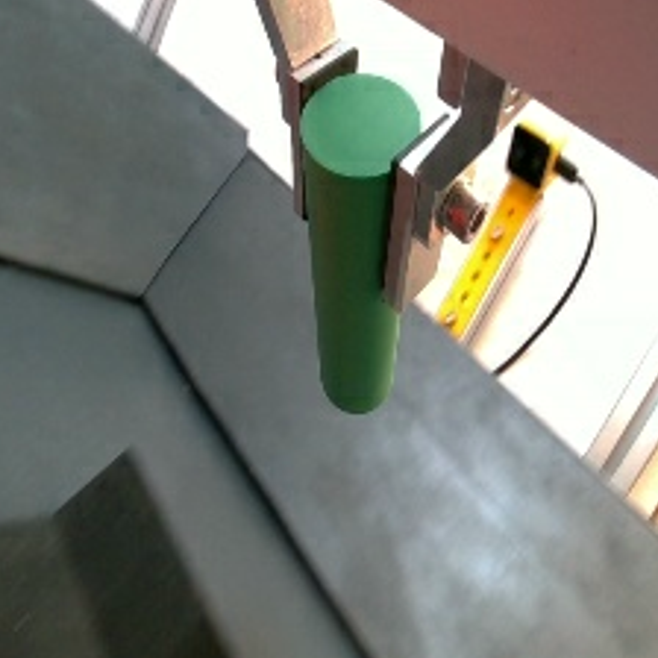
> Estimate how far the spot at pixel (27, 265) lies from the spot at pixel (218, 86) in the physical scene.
540mm
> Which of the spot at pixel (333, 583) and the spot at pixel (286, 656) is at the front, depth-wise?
the spot at pixel (286, 656)
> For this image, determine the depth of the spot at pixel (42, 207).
372mm
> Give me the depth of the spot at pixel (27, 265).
363mm
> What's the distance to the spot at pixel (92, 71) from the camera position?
420mm
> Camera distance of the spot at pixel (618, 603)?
292mm
